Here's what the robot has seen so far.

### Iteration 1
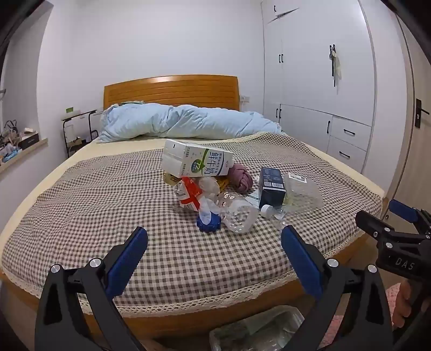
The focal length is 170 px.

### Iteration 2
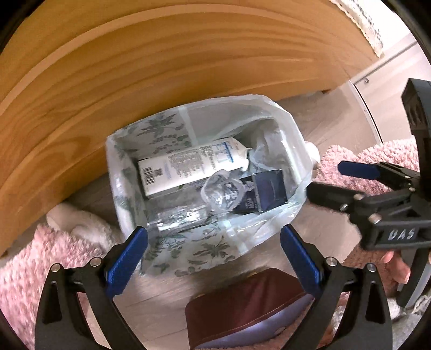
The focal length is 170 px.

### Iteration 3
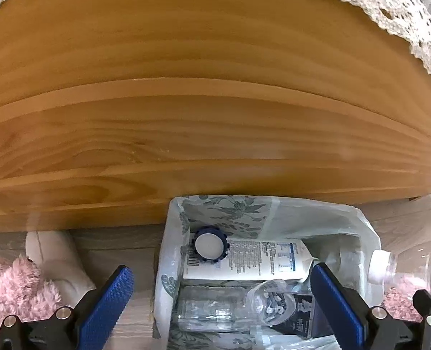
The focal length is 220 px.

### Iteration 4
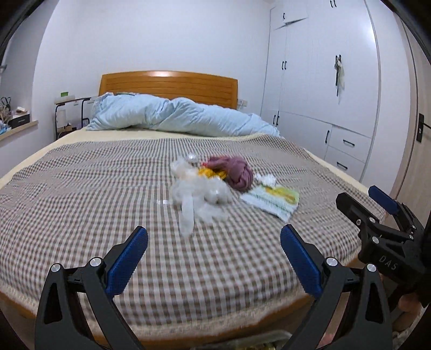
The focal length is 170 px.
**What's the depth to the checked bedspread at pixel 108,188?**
I'd estimate 32.5 cm.

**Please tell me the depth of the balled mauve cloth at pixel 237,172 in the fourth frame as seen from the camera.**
Its depth is about 41.0 cm.

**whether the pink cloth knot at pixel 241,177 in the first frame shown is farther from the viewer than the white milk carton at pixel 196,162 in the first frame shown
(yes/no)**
Yes

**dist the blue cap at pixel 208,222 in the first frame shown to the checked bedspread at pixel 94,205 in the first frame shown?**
It comes to 36.5 cm.

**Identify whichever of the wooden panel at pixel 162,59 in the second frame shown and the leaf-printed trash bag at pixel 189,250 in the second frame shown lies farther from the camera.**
It would be the leaf-printed trash bag.

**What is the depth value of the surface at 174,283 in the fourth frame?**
It's 16.9 cm away.

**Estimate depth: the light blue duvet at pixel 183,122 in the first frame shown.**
It's 102.5 cm away.

